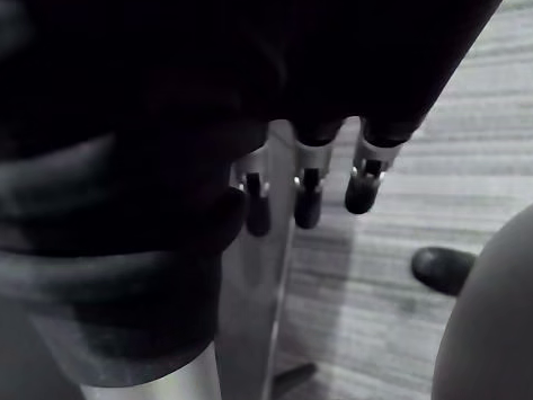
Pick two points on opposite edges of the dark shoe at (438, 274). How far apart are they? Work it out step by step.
Real size: about 6.7 cm
Opposite edges: (433, 289), (447, 249)
Apparent size = sqrt((447 - 433)^2 + (289 - 249)^2) = 42 px
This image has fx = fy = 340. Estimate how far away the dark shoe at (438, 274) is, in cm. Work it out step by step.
Depth = focal length * real size / apparent size = 340 * 6.7 / 42 = 54.2 cm
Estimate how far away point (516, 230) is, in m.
0.156
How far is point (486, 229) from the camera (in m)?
0.530
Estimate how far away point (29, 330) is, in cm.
19.3
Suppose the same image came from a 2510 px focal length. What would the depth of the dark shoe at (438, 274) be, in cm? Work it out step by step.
Depth = focal length * real size / apparent size = 2510 * 6.7 / 42 = 400.4 cm
